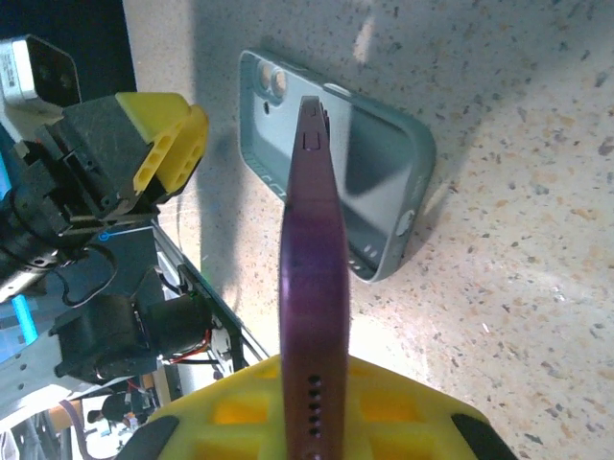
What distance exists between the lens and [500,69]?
0.359ft

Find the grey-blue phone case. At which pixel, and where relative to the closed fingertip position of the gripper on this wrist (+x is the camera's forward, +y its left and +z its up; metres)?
[379, 183], offset (0.070, -0.029, 0.056)

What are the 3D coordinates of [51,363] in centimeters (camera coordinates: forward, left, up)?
(36.3, 25.1, -12.7)

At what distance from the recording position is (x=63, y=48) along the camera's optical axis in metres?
0.580

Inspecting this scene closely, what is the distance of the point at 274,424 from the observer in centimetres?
6.1

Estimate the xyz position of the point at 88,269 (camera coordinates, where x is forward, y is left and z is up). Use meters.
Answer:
(0.689, 0.406, -0.066)

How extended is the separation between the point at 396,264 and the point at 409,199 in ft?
0.109

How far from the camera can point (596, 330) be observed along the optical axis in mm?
102

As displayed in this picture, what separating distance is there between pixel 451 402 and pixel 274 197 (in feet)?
0.654

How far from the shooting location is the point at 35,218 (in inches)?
9.39

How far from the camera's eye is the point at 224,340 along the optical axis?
403mm

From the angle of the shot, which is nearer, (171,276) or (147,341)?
(147,341)

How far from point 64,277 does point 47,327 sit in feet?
0.296

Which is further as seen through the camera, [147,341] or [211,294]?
[211,294]

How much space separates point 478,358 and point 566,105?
0.294 feet

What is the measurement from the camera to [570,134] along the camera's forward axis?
0.321 ft

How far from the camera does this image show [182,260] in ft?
1.805

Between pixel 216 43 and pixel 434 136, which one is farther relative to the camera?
pixel 216 43

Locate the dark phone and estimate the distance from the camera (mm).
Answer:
(313, 287), 47 mm
